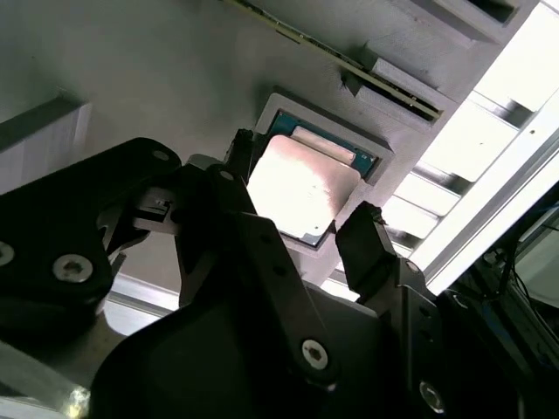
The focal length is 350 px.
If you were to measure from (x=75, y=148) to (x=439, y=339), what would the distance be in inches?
6.32

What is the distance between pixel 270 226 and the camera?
9.4 cm

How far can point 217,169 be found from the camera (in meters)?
0.109

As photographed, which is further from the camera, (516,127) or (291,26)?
(516,127)

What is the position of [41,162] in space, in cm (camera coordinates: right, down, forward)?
(-9.1, -1.7, 13.2)

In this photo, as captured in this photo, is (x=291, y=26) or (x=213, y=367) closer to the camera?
(x=213, y=367)

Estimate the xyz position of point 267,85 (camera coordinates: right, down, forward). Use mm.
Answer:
(-4, -50, 143)

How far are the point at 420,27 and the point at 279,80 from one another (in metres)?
0.057

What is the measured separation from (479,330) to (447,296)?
0.013 meters

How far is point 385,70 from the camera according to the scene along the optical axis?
11.6cm

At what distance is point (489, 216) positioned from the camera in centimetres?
18.4

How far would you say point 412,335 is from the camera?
0.080 meters

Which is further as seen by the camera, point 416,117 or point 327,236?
point 327,236

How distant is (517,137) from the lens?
16.0cm

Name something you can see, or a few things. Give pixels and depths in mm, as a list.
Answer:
- cpu (301, 193): 152 mm

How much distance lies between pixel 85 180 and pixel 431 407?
89 millimetres

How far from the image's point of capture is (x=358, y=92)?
12.0 centimetres

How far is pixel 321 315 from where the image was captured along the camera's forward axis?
0.266 ft
